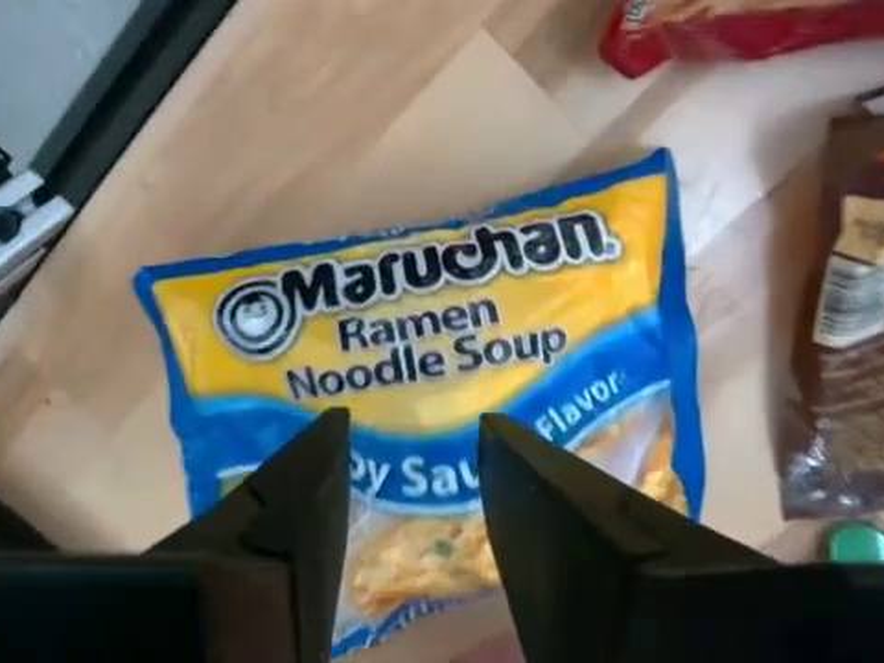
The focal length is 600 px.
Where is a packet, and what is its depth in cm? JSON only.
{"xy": [511, 312], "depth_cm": 14.4}
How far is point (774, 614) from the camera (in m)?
0.04
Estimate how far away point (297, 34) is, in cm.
16.8
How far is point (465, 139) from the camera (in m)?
0.17
